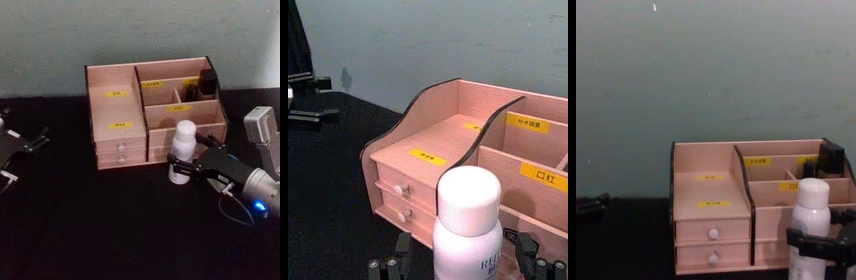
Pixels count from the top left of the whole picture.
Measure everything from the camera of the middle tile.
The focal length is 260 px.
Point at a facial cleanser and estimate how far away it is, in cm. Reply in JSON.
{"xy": [466, 244], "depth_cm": 14.3}
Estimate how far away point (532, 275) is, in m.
0.134
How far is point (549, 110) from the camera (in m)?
0.321
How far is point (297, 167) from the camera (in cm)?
43.1
